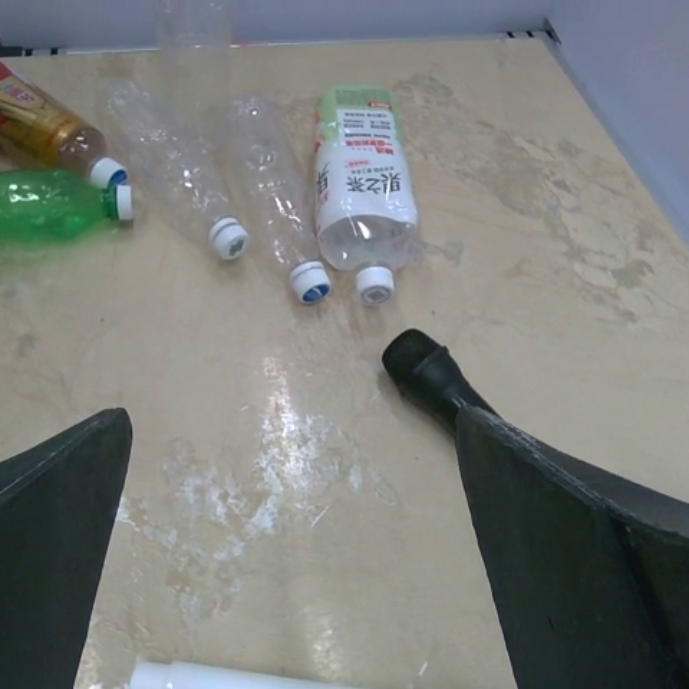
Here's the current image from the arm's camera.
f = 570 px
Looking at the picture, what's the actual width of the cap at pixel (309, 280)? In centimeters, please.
Approximately 3.1 cm.
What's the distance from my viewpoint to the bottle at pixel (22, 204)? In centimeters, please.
Depth: 48.3 cm.
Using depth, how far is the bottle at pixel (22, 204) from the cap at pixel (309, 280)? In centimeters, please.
My estimate is 25.7 cm.
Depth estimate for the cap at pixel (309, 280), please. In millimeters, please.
Close to 466 mm.
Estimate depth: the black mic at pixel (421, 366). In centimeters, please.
It's roughly 41.5 cm from the lens.
